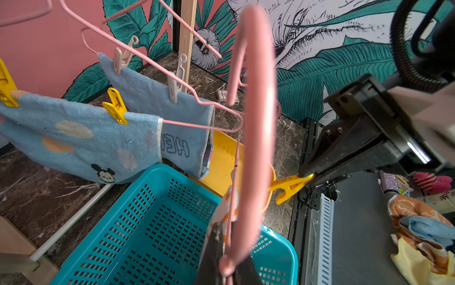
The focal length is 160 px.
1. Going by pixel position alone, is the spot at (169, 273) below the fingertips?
yes
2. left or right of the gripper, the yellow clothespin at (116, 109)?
left
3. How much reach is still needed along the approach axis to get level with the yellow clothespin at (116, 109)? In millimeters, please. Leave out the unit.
144
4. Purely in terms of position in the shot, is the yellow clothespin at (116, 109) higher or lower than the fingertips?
higher
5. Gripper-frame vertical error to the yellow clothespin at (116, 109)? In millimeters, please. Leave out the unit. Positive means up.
24
